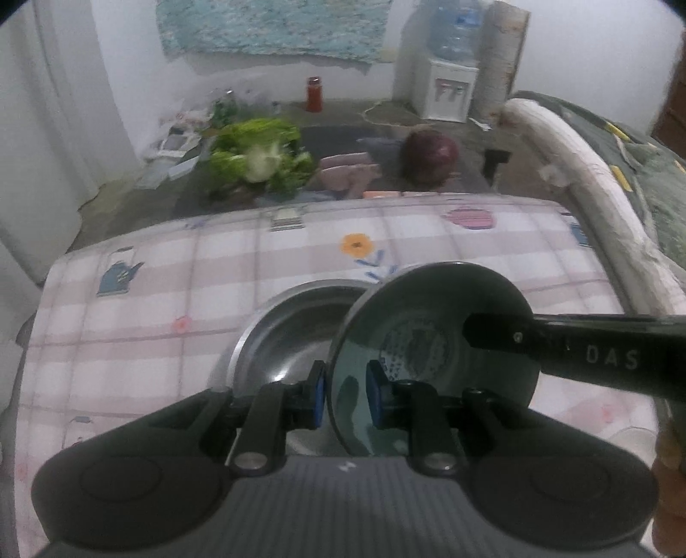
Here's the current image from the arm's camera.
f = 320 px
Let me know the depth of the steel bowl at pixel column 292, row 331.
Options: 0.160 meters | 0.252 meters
0.252 meters

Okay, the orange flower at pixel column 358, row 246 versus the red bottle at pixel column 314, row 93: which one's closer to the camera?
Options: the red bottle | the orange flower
the orange flower

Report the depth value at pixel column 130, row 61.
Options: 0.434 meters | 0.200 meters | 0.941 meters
0.941 meters

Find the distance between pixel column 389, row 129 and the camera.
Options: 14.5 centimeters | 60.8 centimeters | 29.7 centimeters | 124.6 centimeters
60.8 centimeters

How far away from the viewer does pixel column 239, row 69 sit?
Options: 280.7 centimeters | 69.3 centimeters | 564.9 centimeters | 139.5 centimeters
139.5 centimeters

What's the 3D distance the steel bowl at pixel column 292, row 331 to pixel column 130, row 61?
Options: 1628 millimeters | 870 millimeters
1628 millimeters

